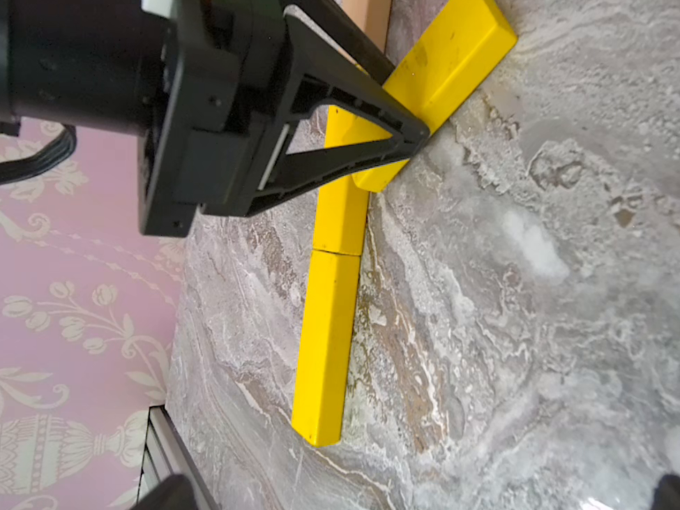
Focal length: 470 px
Which one is more distant from the lens: point (273,56) or point (326,8)?
Point (326,8).
What depth does the camera see point (214,456) at?
41.9 centimetres.
How much distance separates the camera from point (542,488)?
14.6 centimetres.
When you look at this photo, can you tell me which of the two, point (13,107) or point (422,143), is positioned farther away from the camera that took it?
Point (422,143).
